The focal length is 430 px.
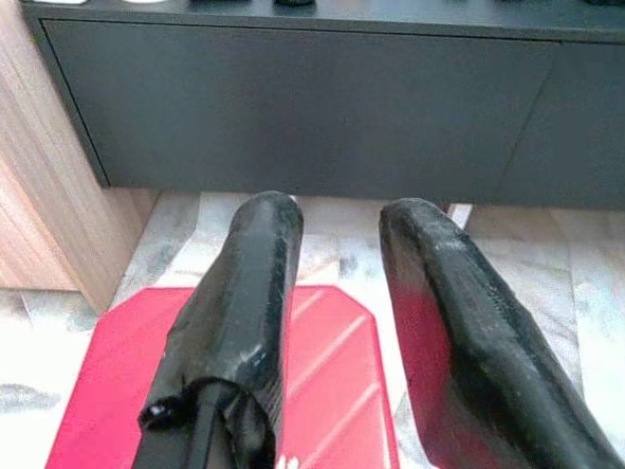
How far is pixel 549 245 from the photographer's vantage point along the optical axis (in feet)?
3.434

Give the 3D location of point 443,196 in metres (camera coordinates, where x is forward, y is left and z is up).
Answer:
(0.823, -0.253, 0.074)

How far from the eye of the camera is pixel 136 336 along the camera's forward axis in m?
0.382

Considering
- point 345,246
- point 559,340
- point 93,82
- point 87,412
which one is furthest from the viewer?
point 345,246

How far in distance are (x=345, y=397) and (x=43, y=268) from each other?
67.3 centimetres

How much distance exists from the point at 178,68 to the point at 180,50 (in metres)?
0.030

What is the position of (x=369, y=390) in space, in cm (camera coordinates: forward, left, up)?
(35.4, -4.7, -12.8)

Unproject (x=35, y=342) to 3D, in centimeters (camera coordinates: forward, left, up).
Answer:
(84.8, 54.7, -21.3)

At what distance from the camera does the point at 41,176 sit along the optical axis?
670 mm

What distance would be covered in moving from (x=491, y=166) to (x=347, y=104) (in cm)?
29.2

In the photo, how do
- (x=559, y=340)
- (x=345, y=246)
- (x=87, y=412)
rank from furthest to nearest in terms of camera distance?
(x=345, y=246) > (x=559, y=340) > (x=87, y=412)

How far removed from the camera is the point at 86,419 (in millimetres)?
332

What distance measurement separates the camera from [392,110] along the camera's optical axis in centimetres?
69.2

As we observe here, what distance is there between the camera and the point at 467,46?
0.613 m

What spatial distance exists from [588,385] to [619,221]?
513mm

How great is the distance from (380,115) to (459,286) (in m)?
0.673

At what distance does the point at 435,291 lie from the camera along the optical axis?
6.5 cm

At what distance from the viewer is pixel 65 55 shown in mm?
643

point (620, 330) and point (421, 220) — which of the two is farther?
point (620, 330)

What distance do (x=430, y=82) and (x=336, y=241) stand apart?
48.7 cm

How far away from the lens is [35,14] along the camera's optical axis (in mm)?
605

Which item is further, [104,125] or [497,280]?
[104,125]

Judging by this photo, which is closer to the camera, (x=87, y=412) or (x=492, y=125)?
(x=87, y=412)
